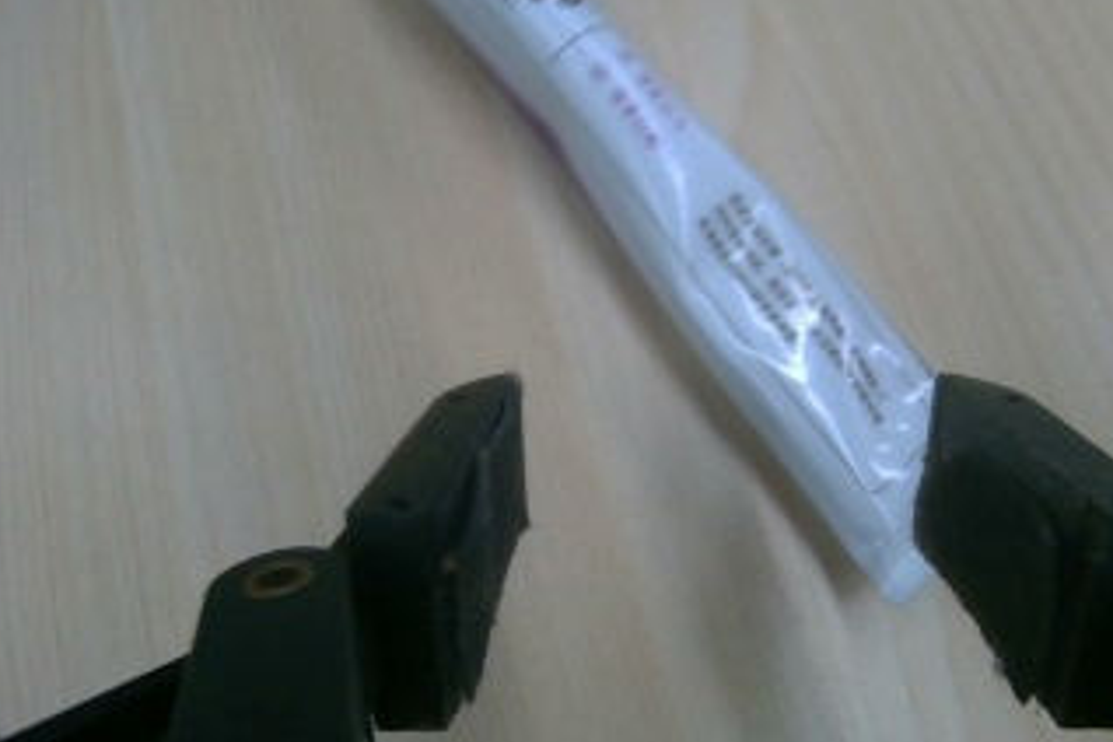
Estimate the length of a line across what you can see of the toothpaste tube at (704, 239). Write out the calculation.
Real size ≈ 3.2 cm
Opposite edges: (648, 282), (768, 191)
Size in pixels = √((768 - 648)² + (282 - 191)²) = 151 px
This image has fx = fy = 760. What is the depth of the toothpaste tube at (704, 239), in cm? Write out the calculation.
Distance from the camera = focal length · real size / size in pixels = 760 · 3.2 / 151 = 16.1 cm
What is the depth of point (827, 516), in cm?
15.1
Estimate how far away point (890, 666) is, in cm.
15.4
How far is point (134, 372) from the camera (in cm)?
16.0
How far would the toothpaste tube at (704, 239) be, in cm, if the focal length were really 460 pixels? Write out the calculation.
Distance from the camera = focal length · real size / size in pixels = 460 · 3.2 / 151 = 9.7 cm
